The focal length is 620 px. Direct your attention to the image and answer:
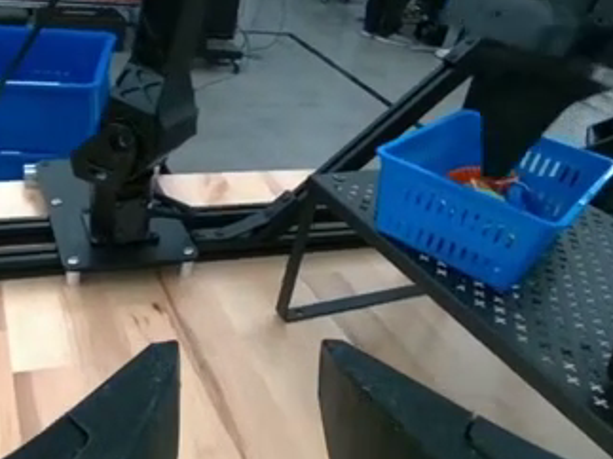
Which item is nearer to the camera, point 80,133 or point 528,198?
point 528,198

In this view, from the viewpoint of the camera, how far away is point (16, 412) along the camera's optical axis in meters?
0.386

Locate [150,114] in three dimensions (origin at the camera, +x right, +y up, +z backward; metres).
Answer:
(-0.120, 0.088, -0.465)

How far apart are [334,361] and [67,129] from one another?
66.68 inches

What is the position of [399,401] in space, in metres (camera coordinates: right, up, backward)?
(0.012, -0.022, -0.081)

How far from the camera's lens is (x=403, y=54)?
4.826m

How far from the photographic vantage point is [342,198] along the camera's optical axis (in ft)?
1.515

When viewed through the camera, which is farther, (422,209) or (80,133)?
(80,133)

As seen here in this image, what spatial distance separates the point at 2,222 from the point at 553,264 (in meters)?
0.459

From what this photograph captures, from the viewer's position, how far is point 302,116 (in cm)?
338.3

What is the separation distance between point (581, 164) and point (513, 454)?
0.449m

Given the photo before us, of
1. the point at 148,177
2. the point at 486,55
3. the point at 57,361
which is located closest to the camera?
the point at 486,55

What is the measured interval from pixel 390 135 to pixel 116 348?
0.329 meters

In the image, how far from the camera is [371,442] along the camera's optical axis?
82 millimetres

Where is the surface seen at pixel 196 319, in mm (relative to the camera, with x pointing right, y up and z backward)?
(-94, -77, -515)

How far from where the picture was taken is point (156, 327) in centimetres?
49.6

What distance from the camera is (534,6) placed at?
32.2 cm

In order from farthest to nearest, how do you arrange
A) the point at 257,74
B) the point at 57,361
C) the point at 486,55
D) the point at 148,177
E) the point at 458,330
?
the point at 257,74 > the point at 458,330 > the point at 148,177 > the point at 57,361 > the point at 486,55

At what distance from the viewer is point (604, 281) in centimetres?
43.1

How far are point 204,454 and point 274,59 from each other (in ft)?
13.290

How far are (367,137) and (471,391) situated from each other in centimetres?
25.3

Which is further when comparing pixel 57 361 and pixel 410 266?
pixel 57 361

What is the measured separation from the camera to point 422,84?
621 mm
